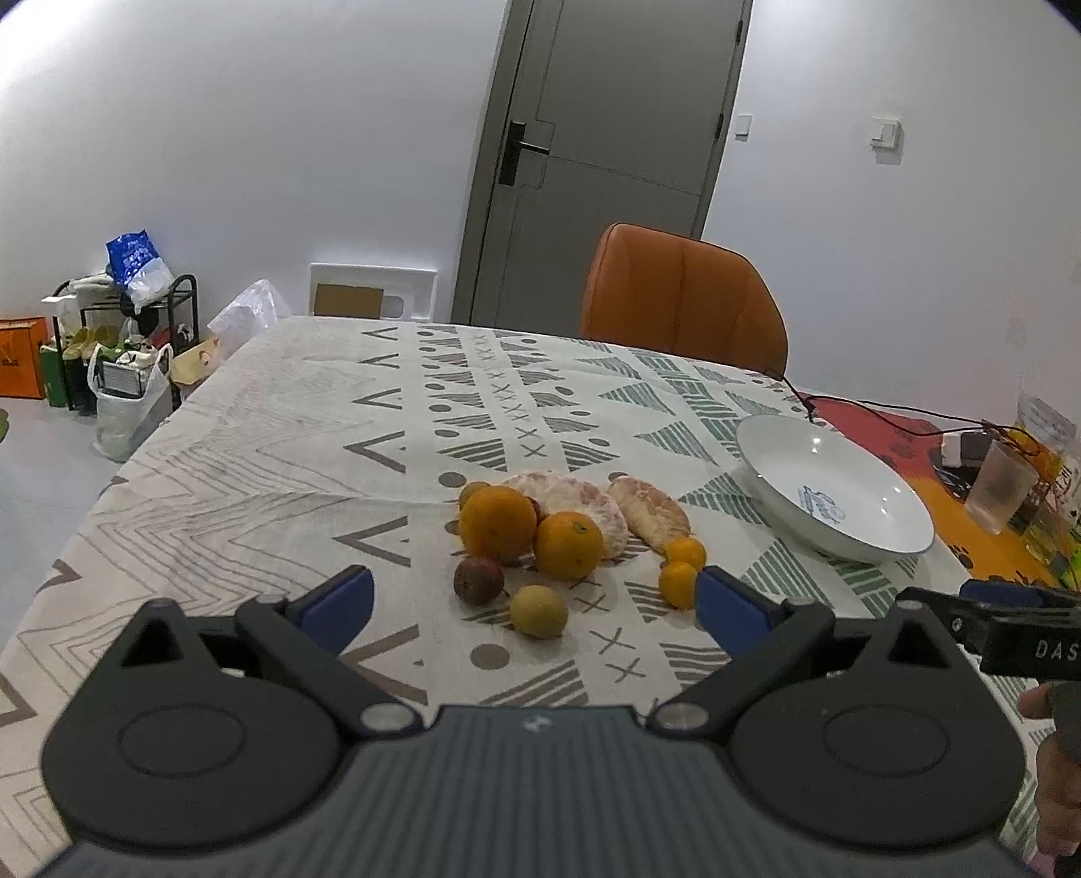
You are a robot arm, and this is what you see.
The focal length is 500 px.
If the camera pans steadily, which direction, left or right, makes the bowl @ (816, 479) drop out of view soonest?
left
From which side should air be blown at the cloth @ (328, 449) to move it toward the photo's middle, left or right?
left
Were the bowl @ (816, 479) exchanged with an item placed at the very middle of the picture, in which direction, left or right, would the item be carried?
right
